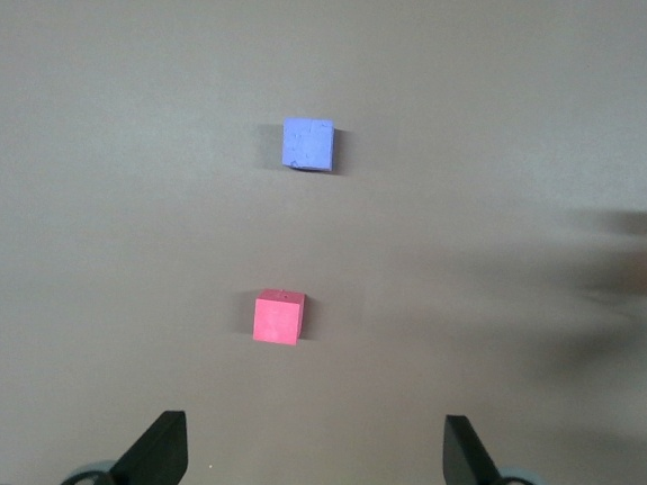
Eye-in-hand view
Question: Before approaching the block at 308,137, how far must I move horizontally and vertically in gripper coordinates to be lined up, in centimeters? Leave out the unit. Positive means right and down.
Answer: -3.4, -20.0

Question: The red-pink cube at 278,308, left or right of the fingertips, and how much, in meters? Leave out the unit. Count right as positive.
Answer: -0.077

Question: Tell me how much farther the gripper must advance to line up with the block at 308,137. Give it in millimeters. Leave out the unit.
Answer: 400

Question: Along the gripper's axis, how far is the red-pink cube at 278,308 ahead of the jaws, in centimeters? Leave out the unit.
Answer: 41.9

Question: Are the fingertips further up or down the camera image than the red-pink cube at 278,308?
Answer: down

